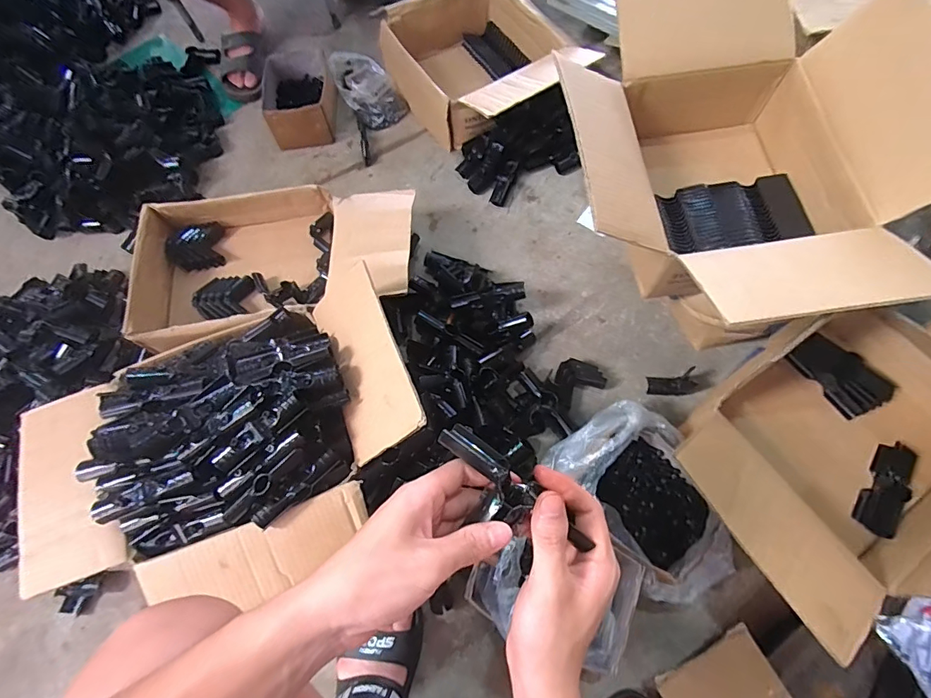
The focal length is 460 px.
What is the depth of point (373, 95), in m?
1.08
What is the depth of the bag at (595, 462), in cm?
66.5
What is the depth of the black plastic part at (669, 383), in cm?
76.8
